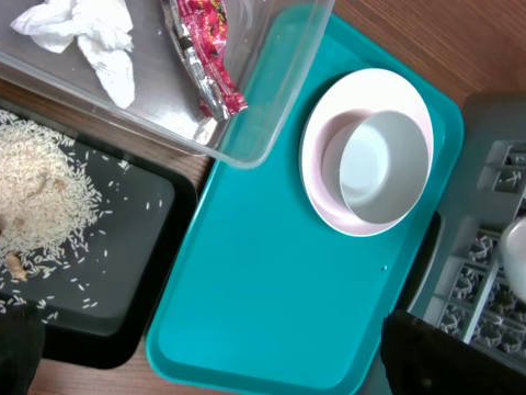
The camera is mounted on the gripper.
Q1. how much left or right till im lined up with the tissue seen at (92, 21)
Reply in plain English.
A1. Looks like 8.9 centimeters to the left.

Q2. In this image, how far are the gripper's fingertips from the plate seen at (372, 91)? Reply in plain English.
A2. The plate seen at (372, 91) is 38.3 centimeters away.

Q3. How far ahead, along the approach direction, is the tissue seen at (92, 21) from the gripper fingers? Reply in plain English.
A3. Estimated 21.7 centimeters.

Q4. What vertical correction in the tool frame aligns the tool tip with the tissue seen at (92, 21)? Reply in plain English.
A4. A correction of 7.5 centimeters up.

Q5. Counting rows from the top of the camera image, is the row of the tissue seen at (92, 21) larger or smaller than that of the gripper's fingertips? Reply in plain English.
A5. The row number is smaller for the tissue seen at (92, 21).

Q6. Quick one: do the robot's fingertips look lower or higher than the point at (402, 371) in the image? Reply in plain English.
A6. The robot's fingertips are higher in the image.

